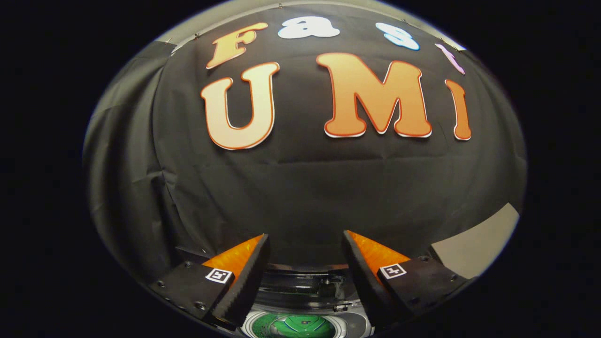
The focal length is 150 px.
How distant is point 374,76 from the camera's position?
0.327 meters

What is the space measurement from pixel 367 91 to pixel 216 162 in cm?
56.8

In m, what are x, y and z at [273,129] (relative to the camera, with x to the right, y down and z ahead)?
(-0.092, -0.140, 0.424)

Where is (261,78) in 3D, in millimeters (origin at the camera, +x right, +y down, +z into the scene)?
(-138, -338, 378)

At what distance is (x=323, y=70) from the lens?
1.143ft

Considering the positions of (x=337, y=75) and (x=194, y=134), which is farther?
(x=194, y=134)

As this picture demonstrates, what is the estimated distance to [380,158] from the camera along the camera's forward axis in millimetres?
403

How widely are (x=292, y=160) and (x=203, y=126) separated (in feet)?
1.257

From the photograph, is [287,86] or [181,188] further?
[181,188]

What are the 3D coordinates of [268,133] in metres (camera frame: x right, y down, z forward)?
(-0.106, -0.129, 0.425)

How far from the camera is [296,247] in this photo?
1.768 ft

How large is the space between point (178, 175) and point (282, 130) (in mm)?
508

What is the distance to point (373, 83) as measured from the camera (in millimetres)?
337

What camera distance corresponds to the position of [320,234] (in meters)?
0.504

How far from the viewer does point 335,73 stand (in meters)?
0.345

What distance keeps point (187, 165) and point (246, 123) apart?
34.8 cm

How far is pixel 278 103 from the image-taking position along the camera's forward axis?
39.9 centimetres

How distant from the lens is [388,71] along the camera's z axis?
0.307 meters

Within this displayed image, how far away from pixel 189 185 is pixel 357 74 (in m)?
0.777

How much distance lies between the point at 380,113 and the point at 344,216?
1.269ft

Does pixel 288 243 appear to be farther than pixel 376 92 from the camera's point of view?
Yes
